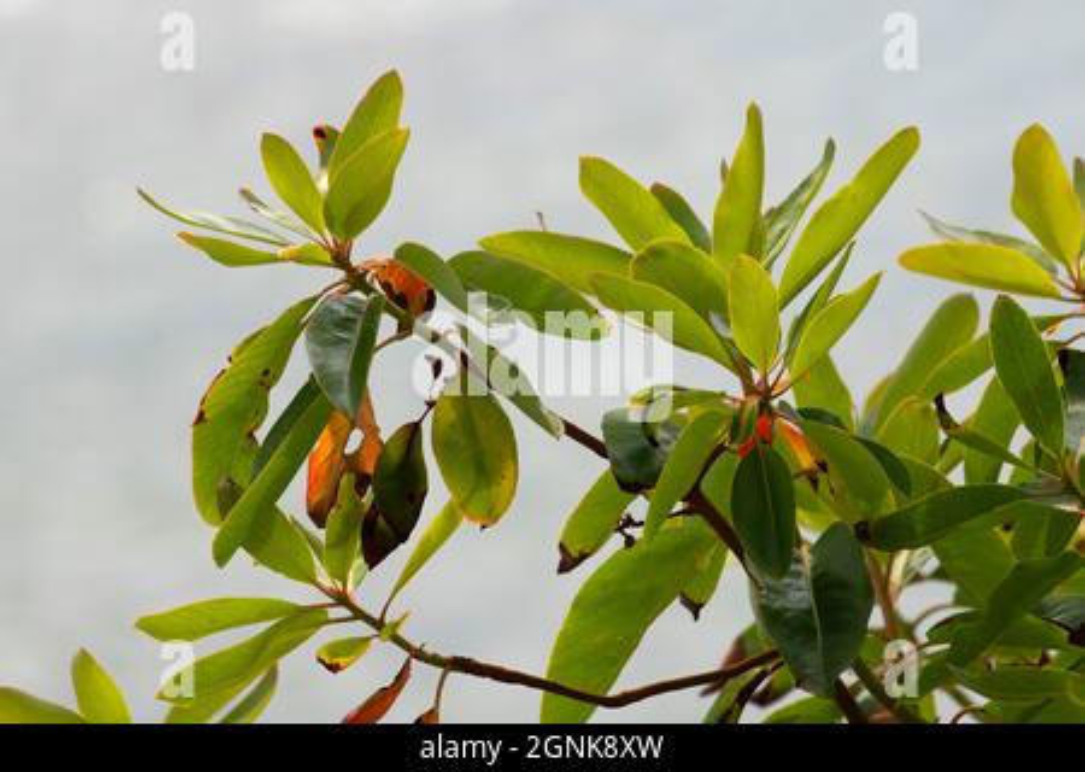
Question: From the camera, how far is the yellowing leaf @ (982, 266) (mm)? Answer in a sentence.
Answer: The z-distance from the camera to the yellowing leaf @ (982, 266) is 1467 millimeters.

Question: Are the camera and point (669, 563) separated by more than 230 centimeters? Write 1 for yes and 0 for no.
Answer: 0

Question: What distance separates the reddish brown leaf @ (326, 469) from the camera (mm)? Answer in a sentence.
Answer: In this image, the depth of the reddish brown leaf @ (326, 469) is roughly 1485 millimeters.

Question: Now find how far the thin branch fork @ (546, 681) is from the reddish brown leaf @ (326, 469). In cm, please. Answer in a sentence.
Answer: The vector from the reddish brown leaf @ (326, 469) to the thin branch fork @ (546, 681) has a length of 16.7 centimeters.

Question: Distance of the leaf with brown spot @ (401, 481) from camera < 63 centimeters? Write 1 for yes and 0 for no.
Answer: 0

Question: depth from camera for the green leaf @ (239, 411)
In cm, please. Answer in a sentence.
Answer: In camera coordinates, the green leaf @ (239, 411) has a depth of 146.8 centimeters.

